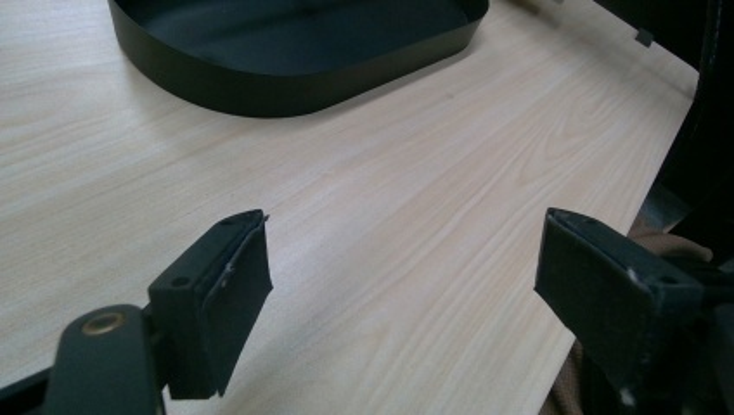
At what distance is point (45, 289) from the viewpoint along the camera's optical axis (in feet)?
0.432

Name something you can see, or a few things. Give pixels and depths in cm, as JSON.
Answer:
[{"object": "desk", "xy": [388, 208], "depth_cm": 19.8}]

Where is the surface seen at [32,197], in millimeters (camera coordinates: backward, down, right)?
(-147, -4, -132)

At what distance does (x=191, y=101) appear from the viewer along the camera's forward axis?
19.5cm

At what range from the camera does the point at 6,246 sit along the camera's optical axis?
135 millimetres

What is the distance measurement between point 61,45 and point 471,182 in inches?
9.20

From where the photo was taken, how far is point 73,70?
18.5 cm

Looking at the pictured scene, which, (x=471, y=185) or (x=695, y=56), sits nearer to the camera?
(x=471, y=185)

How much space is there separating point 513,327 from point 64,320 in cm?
18.3

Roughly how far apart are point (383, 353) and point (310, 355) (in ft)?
0.099

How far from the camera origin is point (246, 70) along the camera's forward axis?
0.732ft

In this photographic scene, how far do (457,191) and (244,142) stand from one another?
12.1 cm

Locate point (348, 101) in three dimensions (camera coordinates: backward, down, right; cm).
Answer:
(-23.6, -6.7, -1.2)

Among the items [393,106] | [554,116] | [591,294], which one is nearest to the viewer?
[591,294]

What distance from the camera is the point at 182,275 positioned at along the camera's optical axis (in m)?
0.066

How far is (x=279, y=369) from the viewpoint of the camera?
14.0cm

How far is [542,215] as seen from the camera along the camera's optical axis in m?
0.231

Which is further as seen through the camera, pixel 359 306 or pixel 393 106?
pixel 393 106
